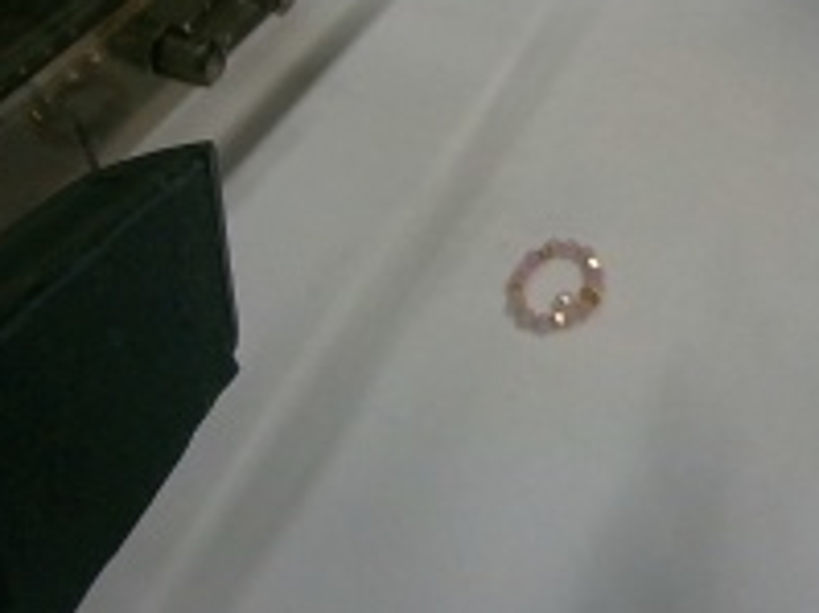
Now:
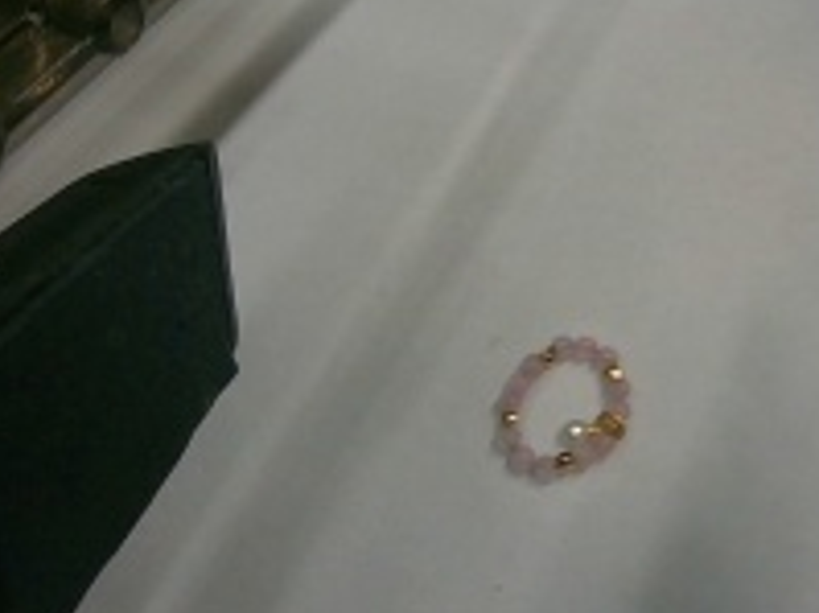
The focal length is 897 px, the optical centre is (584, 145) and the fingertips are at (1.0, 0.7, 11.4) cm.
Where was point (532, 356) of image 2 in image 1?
[532, 252]
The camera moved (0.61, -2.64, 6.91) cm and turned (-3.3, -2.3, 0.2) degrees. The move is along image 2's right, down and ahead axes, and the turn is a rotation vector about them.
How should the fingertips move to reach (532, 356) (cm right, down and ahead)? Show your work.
Match in image 1: (532, 252)
Lens distortion: small
Without the rotation = (532, 252) rotated by (3.3, 2.3, -0.2) degrees = (569, 200)
Disparity in y = 200 − 356 = -156 px
Pixels from centre = 200 − 145 = 55 px
Depth = (focal length × move down − pixels from centre × move ahead) ÷ disparity = (897 × (-2.64) − 55 × 6.91) ÷ (-156) = (-2368.08 − 380.05) ÷ (-156) = -2748.13 ÷ (-156) = 17.6 cm
Right of the camera = (x − centre x) × depth ÷ focal length = (532 − 584) × 17.6 ÷ 897 = -1.0 cm
Down from the camera = (y − centre y) × depth ÷ focal length = (356 − 145) × 17.6 ÷ 897 = 4.1 cm
From the fingertips = (right, down, depth) − fingertips = (-1.0, 4.1, 17.6) − (1.0, 0.7, 11.4) = (-2.0, 3.4, 6.2) cm
Is that point where the fingertips would close? no
